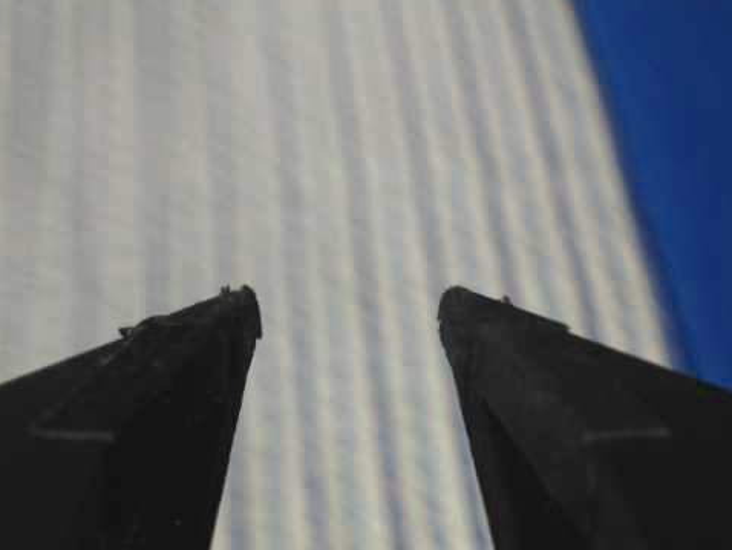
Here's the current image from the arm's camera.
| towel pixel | <279, 164> |
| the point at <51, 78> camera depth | 44 centimeters |
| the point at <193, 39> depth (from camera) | 45 centimeters |
